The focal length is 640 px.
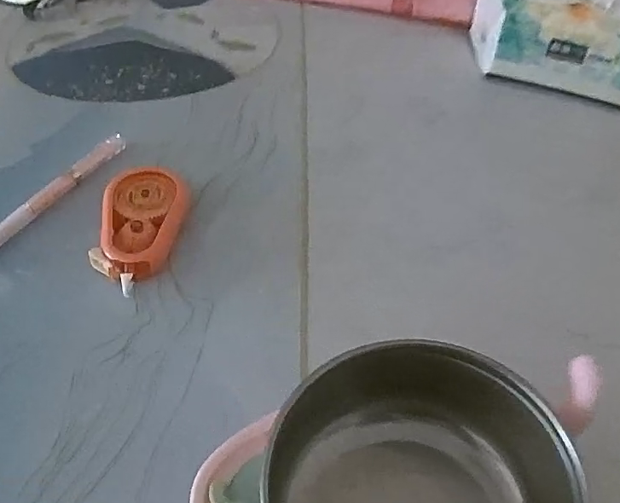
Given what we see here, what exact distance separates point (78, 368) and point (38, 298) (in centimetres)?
5.4

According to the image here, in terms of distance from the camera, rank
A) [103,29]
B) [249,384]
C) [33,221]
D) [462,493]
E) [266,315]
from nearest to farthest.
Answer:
[462,493] < [249,384] < [266,315] < [33,221] < [103,29]

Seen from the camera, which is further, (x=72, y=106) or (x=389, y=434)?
(x=72, y=106)

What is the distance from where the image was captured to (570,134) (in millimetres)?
508

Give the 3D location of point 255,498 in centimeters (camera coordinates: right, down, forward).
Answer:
(-1.7, 8.1, 20.0)

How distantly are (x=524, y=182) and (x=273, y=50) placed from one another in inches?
9.29

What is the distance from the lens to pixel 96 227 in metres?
0.37

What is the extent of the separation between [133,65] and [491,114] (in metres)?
0.29

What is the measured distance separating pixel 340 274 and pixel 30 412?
185 mm

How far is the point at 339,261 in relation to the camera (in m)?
0.37

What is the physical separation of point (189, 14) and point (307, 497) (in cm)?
48.6

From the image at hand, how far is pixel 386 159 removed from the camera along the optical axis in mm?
443

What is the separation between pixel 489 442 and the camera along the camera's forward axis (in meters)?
0.25

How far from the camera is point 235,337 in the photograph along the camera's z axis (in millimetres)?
326

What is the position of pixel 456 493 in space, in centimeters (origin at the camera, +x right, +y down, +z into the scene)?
(6.2, 9.6, 24.4)

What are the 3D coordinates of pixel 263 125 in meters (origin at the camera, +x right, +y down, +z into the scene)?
(-0.031, -0.091, 0.454)

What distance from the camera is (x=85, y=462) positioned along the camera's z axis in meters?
0.27

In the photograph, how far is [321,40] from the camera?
556 millimetres

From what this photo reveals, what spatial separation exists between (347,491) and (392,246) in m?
0.18

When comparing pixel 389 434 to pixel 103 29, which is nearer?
pixel 389 434

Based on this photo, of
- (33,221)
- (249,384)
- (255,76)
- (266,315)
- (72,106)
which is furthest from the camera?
(255,76)

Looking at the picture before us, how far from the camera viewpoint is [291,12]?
0.59 meters

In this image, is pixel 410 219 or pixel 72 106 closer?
pixel 410 219
